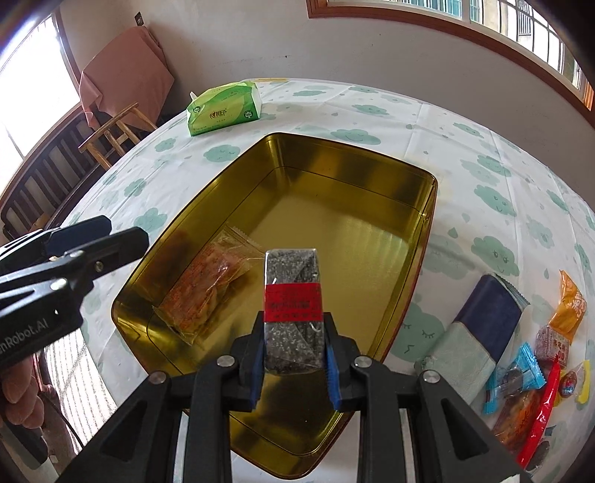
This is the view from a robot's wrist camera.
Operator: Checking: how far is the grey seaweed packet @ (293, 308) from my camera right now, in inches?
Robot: 4.0 inches
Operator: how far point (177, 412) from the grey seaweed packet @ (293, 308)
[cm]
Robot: 6.7 centimetres
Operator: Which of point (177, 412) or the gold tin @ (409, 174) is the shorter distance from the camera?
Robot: point (177, 412)
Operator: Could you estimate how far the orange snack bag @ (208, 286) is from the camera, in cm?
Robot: 16.7 centimetres
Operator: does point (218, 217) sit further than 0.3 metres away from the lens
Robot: no
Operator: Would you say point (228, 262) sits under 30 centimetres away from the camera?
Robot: yes
